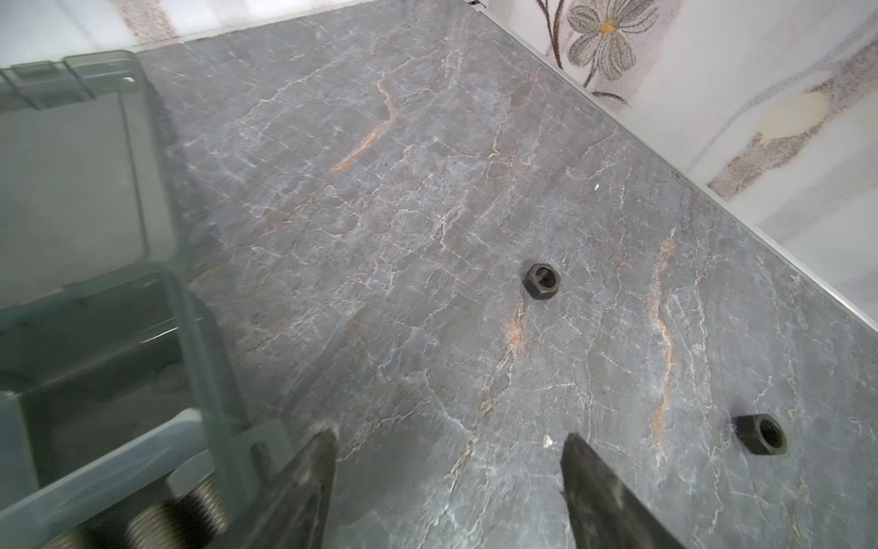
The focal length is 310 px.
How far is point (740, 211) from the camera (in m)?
0.36
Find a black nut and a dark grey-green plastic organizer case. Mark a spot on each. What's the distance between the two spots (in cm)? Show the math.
Black nut: at (757, 429), depth ~ 18.5 cm
Dark grey-green plastic organizer case: at (114, 363), depth ~ 14.5 cm
Difference across the image ~ 34.9 cm
Depth difference = 18.5 - 14.5 = 4.0 cm
Distance = sqrt(difference across the image**2 + depth difference**2) = sqrt(34.9**2 + 4.0**2) = 35.1 cm
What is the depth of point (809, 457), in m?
0.20
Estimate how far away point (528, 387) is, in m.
0.18
